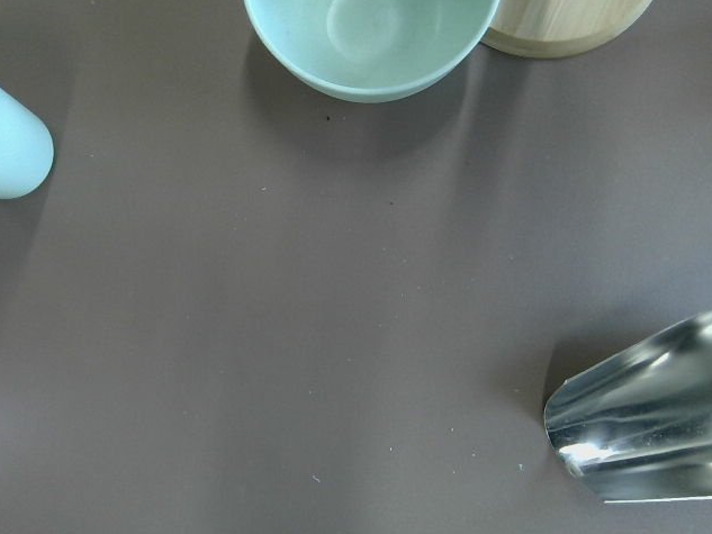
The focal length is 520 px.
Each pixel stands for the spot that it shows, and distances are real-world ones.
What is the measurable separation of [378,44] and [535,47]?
0.09 metres

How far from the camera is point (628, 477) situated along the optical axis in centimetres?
27.8

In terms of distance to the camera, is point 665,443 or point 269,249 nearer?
point 665,443

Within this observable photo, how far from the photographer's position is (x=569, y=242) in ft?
1.02

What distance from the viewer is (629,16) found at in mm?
308

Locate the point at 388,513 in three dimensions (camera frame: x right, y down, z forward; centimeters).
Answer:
(1.9, 14.4, 30.5)

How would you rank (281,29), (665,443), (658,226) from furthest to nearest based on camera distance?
(658,226) > (281,29) > (665,443)

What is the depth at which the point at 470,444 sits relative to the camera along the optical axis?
306 millimetres

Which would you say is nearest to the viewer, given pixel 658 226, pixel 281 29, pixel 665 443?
pixel 665 443

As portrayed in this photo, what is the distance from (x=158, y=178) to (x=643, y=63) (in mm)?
305

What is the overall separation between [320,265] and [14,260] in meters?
0.19

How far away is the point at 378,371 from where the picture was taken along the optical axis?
0.31m

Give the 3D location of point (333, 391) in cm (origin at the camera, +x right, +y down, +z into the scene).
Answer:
(-1.3, 7.4, 31.0)

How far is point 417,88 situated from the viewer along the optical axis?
267 mm

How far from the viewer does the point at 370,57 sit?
0.32m

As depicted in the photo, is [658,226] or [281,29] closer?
[281,29]

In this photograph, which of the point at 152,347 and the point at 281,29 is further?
the point at 152,347

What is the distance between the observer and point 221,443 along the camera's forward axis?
1.021 ft

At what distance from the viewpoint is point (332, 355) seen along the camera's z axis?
31.2cm

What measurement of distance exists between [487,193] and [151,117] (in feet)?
0.70

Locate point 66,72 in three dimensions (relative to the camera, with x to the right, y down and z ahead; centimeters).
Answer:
(-18.3, -12.3, 32.8)

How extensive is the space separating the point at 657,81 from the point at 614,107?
3.0cm

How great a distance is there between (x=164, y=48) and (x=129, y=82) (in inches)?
1.20
